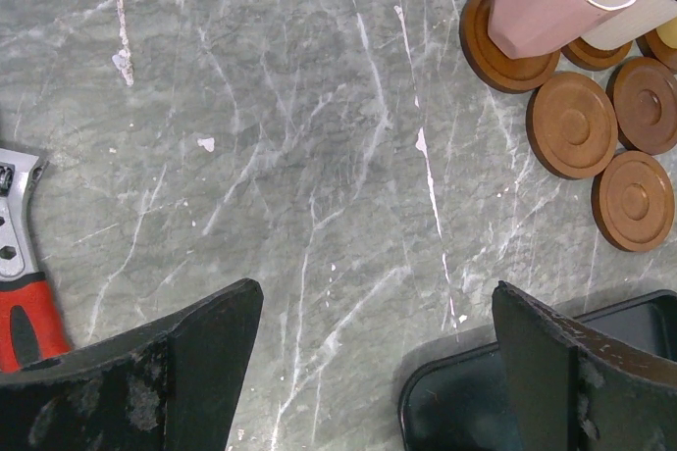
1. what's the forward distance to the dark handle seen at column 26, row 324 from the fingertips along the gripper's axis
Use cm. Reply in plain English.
The forward distance from the fingertips along the gripper's axis to the dark handle seen at column 26, row 324 is 4.3 cm.
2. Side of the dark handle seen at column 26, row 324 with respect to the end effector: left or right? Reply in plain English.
The dark handle seen at column 26, row 324 lies to the gripper's left.
